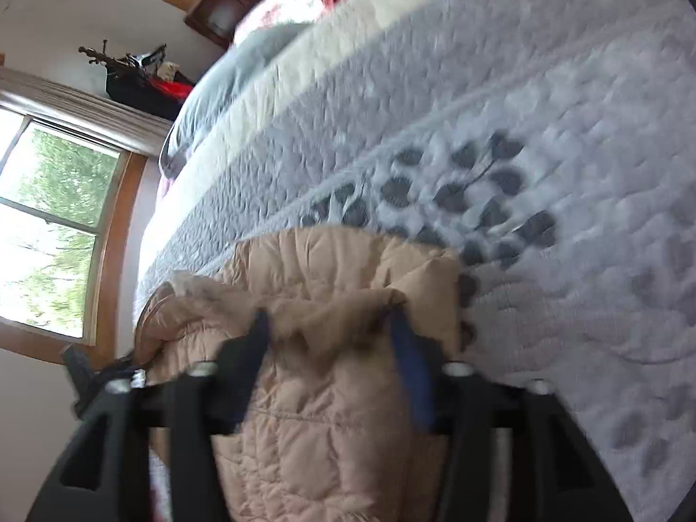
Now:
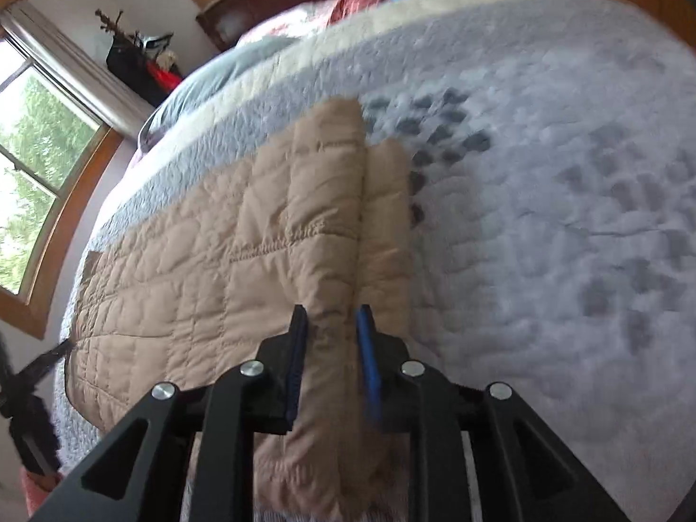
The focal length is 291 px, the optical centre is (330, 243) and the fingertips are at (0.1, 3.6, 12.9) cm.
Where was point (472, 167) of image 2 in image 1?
[532, 272]
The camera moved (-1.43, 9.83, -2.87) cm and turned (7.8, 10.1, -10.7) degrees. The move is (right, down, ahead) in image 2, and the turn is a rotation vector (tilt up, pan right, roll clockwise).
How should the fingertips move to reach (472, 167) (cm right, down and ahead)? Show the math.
Match in image 1: (532, 272)
Lens distortion: too large to triangulate
Depth: about 16.5 cm
Right of the camera: about 9.0 cm
Down from the camera: about -4.9 cm
Offset = (right, down, depth) - fingertips = (9.0, -4.9, 16.5) - (0.1, 3.6, 12.9) = (8.9, -8.5, 3.6) cm
If I closed now, would that point be between the fingertips? no
